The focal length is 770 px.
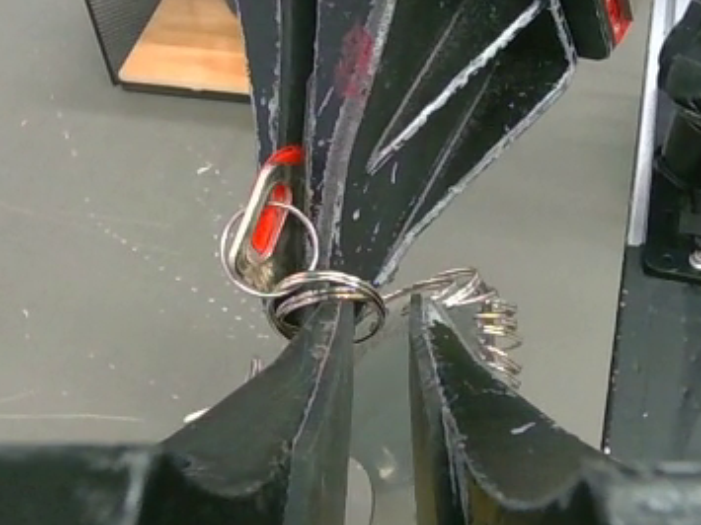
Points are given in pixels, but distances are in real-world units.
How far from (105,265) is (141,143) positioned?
11.7 cm

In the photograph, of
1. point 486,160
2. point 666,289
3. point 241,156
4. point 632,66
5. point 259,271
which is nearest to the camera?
point 259,271

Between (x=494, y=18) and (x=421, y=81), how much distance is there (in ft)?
0.063

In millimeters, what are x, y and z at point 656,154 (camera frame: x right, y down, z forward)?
(223, -79, 551)

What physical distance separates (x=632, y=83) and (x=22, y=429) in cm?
51.4

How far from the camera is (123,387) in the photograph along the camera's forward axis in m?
0.482

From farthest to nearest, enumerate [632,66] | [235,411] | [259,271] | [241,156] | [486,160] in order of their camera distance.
[632,66] → [241,156] → [486,160] → [259,271] → [235,411]

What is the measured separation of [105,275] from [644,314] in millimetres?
359

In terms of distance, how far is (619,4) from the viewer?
0.493ft

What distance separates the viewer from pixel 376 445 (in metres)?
0.451

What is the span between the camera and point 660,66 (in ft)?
1.529

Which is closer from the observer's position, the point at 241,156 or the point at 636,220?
the point at 636,220

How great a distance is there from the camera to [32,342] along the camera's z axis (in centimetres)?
50.5

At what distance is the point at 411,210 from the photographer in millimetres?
159

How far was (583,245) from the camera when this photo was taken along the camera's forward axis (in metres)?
0.527

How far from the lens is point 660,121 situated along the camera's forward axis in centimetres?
58.1

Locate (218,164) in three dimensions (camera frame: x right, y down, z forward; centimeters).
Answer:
(-10.0, -7.5, 58.7)

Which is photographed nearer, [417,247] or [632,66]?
[417,247]

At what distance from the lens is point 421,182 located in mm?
159

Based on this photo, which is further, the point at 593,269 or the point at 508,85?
the point at 593,269

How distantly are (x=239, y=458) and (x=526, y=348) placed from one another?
0.425 meters

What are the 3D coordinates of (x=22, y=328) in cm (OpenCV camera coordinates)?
(-21.4, 4.3, 51.1)

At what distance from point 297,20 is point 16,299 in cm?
45.2
